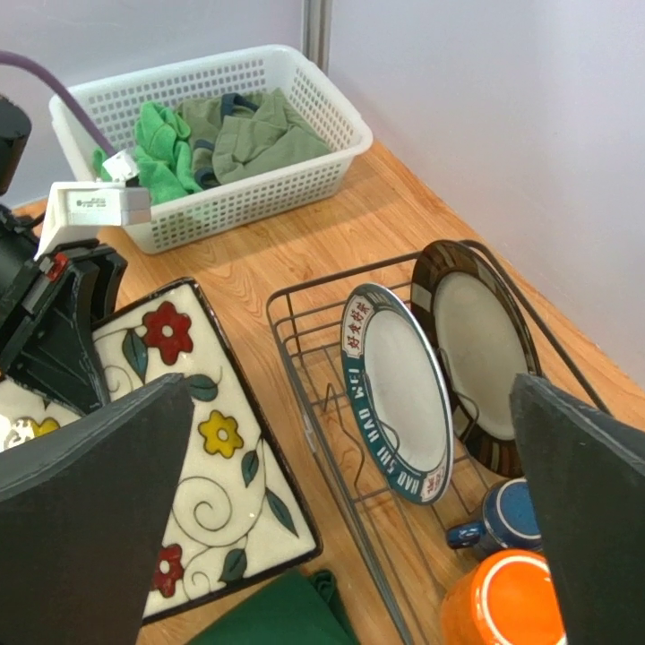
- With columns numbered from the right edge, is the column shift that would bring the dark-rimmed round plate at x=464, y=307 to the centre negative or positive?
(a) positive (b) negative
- a
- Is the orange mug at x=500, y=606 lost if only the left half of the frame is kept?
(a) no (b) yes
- b
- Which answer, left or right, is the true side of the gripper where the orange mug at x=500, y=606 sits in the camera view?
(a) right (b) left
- a
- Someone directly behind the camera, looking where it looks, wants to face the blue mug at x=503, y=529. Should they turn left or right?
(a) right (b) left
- a
